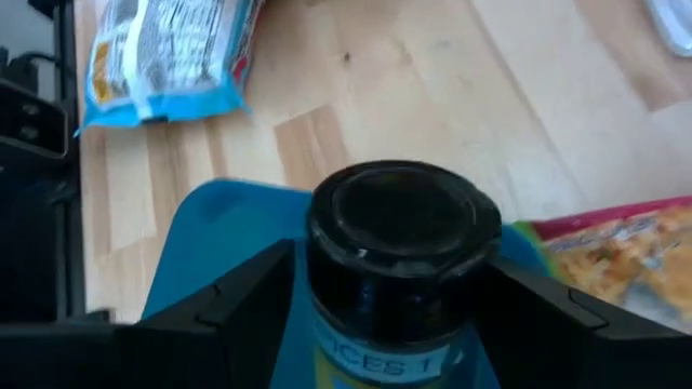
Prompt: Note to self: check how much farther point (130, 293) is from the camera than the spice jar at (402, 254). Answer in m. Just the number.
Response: 0.130

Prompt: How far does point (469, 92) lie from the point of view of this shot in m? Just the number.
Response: 0.187

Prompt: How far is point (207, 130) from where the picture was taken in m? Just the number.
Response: 0.224

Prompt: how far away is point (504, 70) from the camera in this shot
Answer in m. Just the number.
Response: 0.186

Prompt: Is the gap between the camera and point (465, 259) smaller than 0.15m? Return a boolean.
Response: True

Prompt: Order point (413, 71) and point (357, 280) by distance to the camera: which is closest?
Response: point (357, 280)

